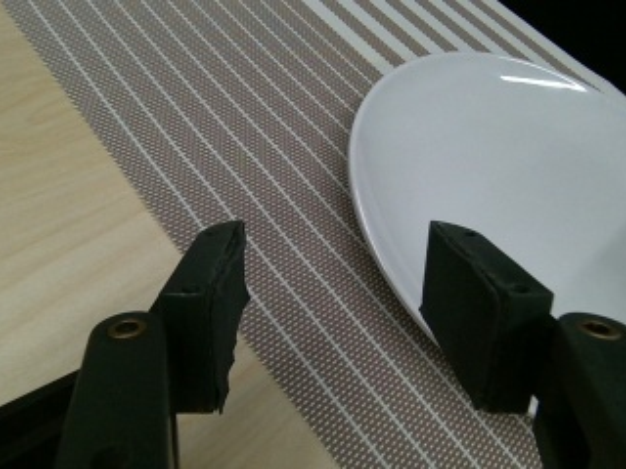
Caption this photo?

Gripper over a white plate's edge

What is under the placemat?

A light wooden surface

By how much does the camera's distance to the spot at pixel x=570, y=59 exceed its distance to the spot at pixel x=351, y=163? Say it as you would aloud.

Twelve centimetres.

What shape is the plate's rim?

The visible part of the rim is smoothly curved.

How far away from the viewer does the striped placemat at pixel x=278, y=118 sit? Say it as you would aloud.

Twenty-one centimetres.

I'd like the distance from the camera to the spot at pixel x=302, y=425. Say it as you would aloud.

Fourteen centimetres.

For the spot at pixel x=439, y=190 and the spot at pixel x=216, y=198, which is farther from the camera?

The spot at pixel x=439, y=190.

